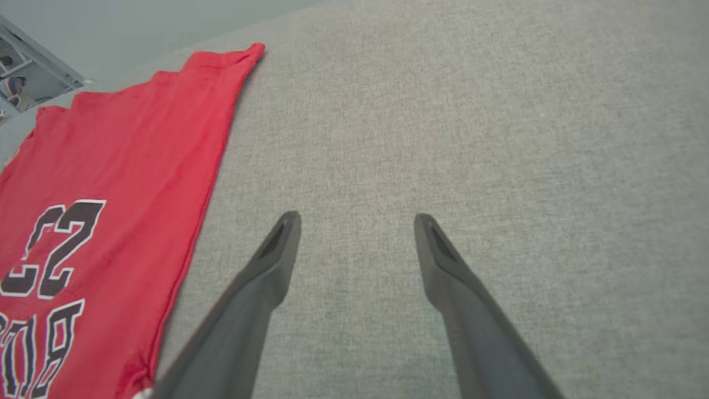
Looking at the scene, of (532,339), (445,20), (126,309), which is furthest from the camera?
(445,20)

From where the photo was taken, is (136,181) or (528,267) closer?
(528,267)

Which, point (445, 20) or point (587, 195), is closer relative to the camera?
point (587, 195)

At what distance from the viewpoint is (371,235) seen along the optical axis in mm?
161

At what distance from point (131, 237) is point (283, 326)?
0.14 meters

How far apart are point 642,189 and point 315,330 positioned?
0.18 m

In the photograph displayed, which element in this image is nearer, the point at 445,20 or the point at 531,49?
the point at 531,49

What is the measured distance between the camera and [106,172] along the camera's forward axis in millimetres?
245

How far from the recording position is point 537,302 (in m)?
0.13

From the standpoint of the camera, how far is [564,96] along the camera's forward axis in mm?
170

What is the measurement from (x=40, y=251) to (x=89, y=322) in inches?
4.06

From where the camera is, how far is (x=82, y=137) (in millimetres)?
288

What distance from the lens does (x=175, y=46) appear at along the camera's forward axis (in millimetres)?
571

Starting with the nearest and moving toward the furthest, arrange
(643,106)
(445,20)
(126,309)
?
1. (643,106)
2. (126,309)
3. (445,20)

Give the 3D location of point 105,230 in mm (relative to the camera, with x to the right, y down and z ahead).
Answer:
(-193, 24, 214)

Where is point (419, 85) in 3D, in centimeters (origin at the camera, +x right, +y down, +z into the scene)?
(4.5, -7.9, 19.9)

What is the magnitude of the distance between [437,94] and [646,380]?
0.17m

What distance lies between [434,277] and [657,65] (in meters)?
0.20

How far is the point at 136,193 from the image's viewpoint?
22.1cm

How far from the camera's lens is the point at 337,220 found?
0.557 feet

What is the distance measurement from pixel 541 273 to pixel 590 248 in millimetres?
26

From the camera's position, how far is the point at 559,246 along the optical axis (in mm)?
138

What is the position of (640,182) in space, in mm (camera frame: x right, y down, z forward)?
(140, -8, 140)
